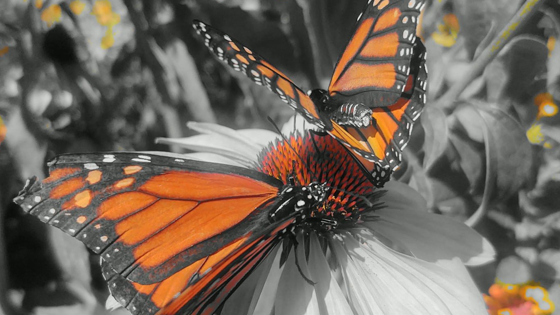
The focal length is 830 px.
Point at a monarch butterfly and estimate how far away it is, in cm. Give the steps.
Location: (170, 230)
Endpoints: (15, 200), (288, 233)
Size in the image = sqrt((288 - 15)^2 + (233 - 200)^2) = 275 px
Real size ≈ 5.2 cm
Depth = focal length * real size / size in the image = 830 * 5.2 / 275 = 15.7 cm
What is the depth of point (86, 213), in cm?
15.5
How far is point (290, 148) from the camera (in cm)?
19.3
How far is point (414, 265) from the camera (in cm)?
17.7
